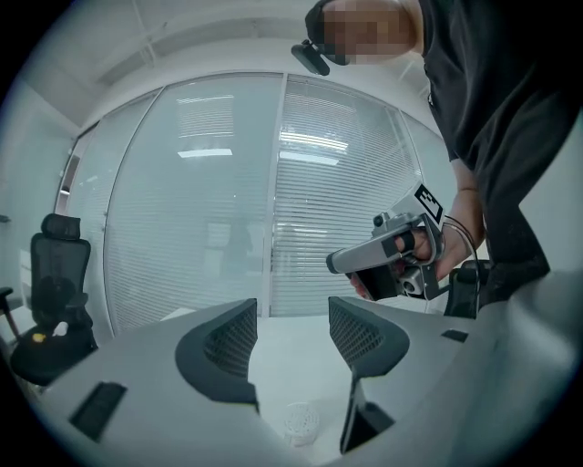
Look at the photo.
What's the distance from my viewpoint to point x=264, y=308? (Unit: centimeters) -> About 53.6 centimeters.
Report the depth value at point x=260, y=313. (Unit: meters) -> About 0.536 meters.
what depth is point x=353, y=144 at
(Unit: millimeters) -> About 707 millimeters.
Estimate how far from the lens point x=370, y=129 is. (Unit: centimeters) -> About 75.0 centimeters.
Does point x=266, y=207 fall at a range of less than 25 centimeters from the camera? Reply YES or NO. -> NO.
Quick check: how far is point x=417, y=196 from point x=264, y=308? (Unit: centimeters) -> About 61.1 centimeters.
